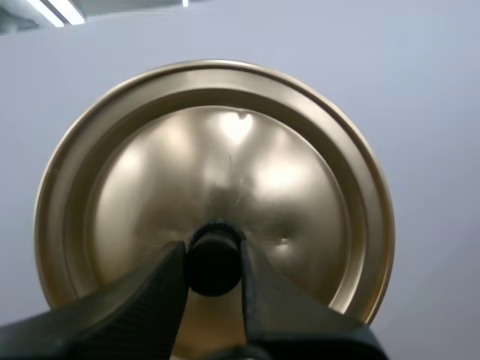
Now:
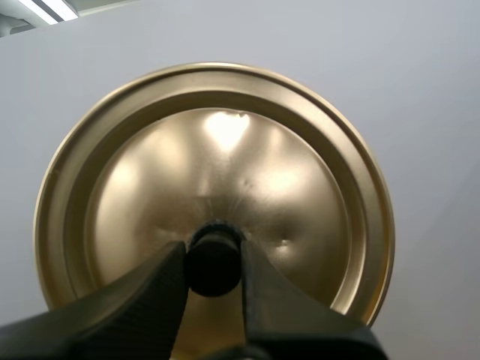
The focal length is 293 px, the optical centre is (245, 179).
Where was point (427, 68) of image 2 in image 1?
[442, 101]
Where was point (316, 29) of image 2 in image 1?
[333, 53]
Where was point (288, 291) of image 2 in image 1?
on the gripper
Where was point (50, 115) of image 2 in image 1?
[46, 119]
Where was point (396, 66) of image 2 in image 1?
[410, 97]
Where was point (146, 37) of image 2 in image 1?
[156, 46]
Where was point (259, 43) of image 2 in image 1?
[273, 62]
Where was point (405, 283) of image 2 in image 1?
[407, 323]
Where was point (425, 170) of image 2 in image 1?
[434, 205]
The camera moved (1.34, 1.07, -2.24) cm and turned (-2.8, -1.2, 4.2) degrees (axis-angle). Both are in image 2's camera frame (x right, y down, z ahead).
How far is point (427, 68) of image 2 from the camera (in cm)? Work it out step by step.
Match in image 1: (442, 101)
Lens distortion: small
Without the rotation = (442, 101) rotated by (2.8, 1.2, -4.2) degrees = (447, 69)
Shift in x = 447 − 427 = 20 px
Pixels from centre = 447 − 245 = 202 px
Depth = (focal length × move right − pixels from centre × move ahead) / shift = (293 × 1.34 − 202 × (-2.24)) / 20 = (392.62 − (-452.48)) / 20 = 845.1 / 20 = 42.3 cm
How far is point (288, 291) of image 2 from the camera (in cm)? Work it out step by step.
Match in image 1: it moves with the camera, so can't triangulate
Estimated depth ≈ 7.6 cm
